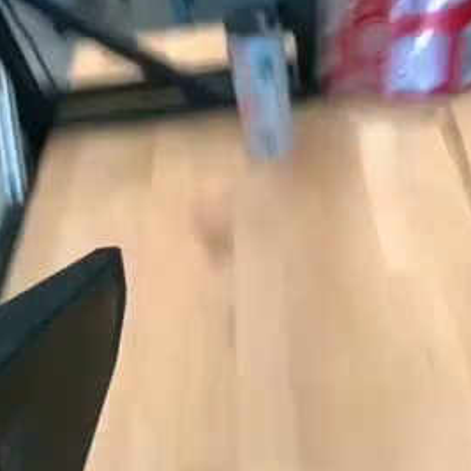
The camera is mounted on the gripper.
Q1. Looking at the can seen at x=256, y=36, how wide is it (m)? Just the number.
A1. 0.056

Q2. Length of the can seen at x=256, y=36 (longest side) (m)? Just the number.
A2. 0.163

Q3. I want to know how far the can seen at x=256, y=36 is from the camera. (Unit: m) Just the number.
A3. 0.538

